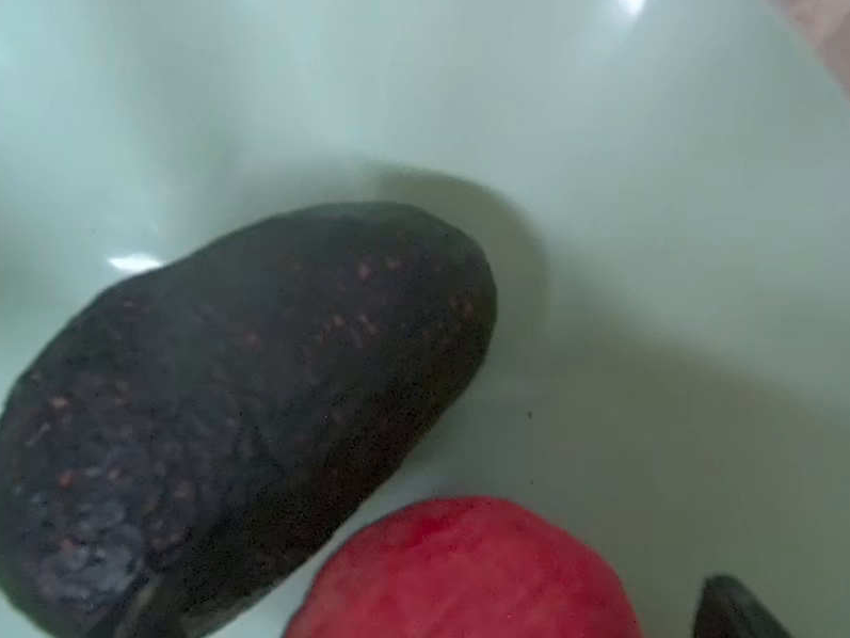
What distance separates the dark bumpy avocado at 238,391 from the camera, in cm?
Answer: 11.1
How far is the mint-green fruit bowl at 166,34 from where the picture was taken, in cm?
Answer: 14.0
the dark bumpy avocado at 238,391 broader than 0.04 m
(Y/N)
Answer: Y
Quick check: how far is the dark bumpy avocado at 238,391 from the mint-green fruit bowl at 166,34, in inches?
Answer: 2.7
